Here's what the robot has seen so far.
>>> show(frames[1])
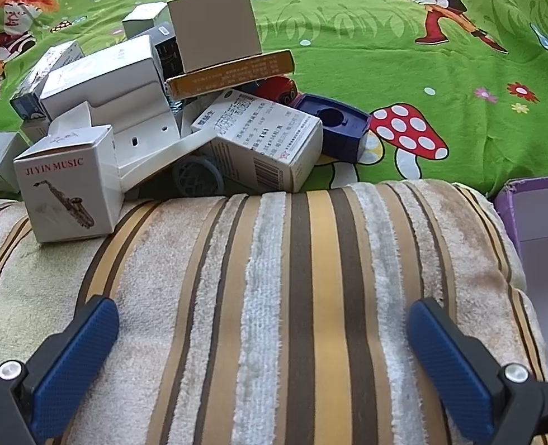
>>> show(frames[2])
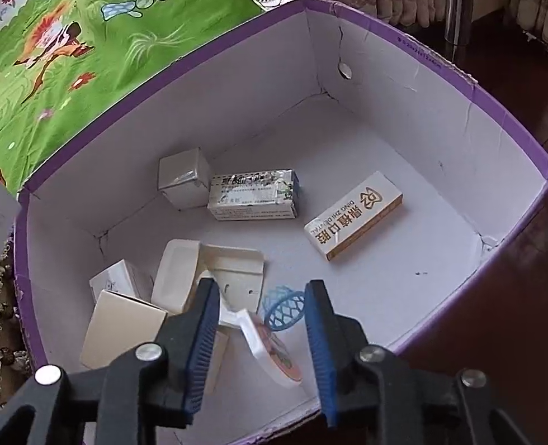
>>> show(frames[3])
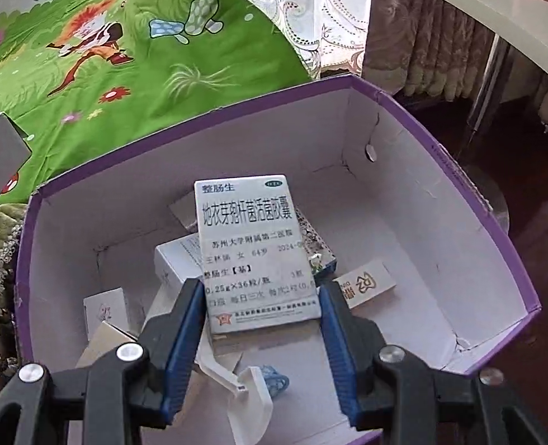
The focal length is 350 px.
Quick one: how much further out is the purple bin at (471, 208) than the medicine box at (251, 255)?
around 0.079 m
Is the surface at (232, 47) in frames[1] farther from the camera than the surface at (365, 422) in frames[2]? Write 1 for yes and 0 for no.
1
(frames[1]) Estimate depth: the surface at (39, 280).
around 0.115 m
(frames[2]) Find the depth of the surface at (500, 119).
around 0.161 m
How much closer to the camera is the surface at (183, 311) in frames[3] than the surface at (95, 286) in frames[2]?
0.155 m
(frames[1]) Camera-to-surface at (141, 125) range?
around 0.203 m
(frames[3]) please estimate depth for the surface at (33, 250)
around 0.219 m
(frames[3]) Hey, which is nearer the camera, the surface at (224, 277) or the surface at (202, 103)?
the surface at (224, 277)
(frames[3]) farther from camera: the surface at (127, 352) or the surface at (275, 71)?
the surface at (275, 71)
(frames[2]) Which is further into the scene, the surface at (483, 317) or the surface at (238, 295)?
the surface at (483, 317)
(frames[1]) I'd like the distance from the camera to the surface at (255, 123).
around 0.192 m
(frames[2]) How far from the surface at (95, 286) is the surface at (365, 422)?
around 0.251 m
